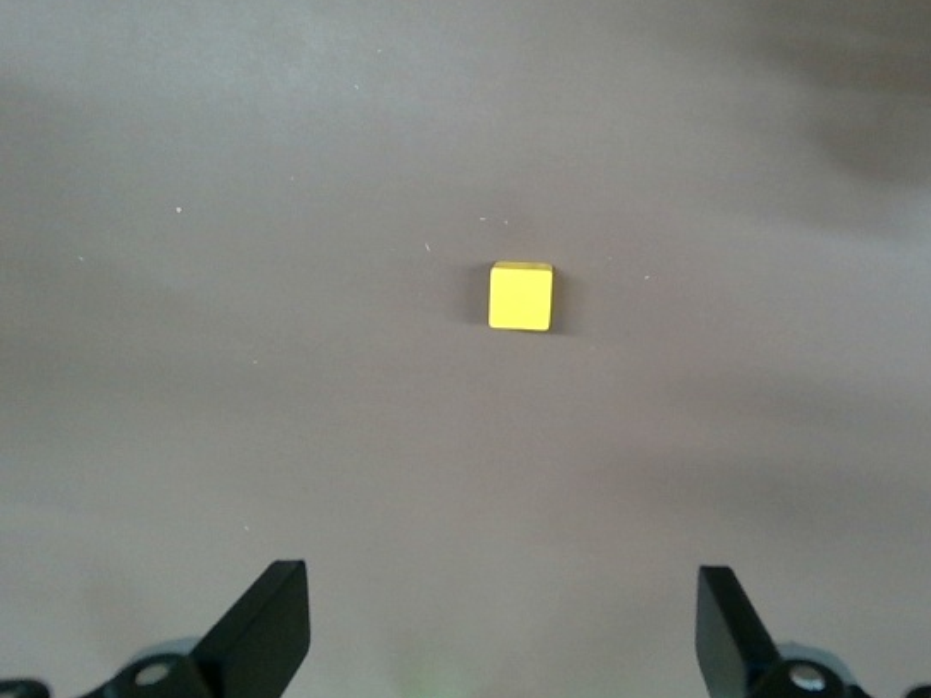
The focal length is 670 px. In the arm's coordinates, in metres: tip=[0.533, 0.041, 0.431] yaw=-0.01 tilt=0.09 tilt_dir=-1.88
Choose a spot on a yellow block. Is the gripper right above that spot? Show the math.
Yellow block: at (520, 299)
Where the gripper would land: (547, 319)
Offset right in the picture ≈ -0.021 m
Offset up in the picture ≈ 0.017 m
Picture right, in the arm's axes = (cos(yaw), sin(yaw)) = (cos(-0.01), sin(-0.01)) = (1.000, -0.010)
Picture up, in the arm's axes = (-sin(yaw), cos(yaw)) = (0.010, 1.000)
Move = offset right * picture right + offset up * picture up = -0.021 * (1.000, -0.010) + 0.017 * (0.010, 1.000) = (-0.021, 0.017) m
New position = tip + move = (0.533, 0.041) + (-0.021, 0.017) = (0.512, 0.058) m
Length of the move = sqrt((-0.021)^2 + 0.017^2) = 0.027 m
Lined up (within 0.02 m)? 0.027 >= 0.02, so no
